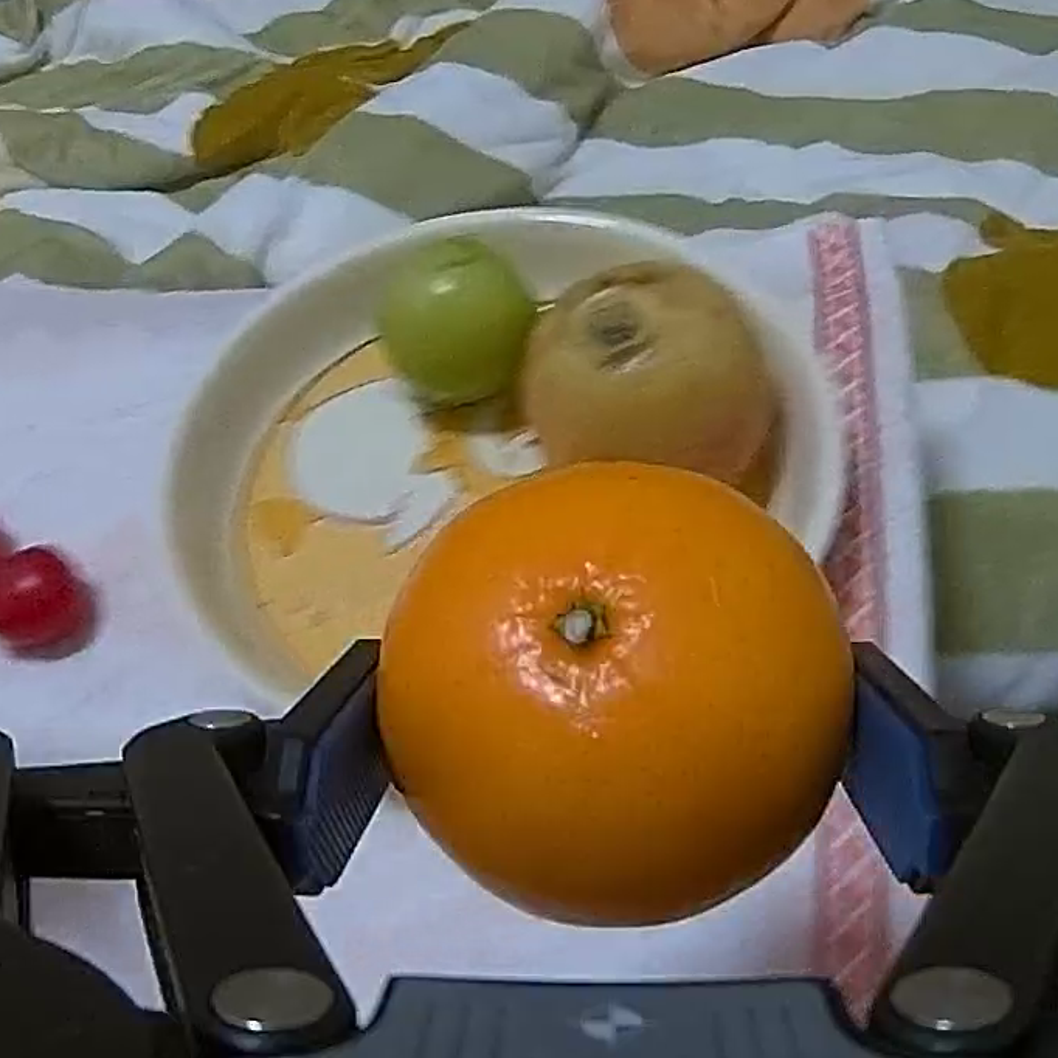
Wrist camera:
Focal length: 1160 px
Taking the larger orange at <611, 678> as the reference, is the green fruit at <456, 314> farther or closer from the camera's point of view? Farther.
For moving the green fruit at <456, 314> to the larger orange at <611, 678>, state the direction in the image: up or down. Down.
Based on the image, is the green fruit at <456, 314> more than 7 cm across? Nope.
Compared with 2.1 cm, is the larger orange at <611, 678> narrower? Nope.
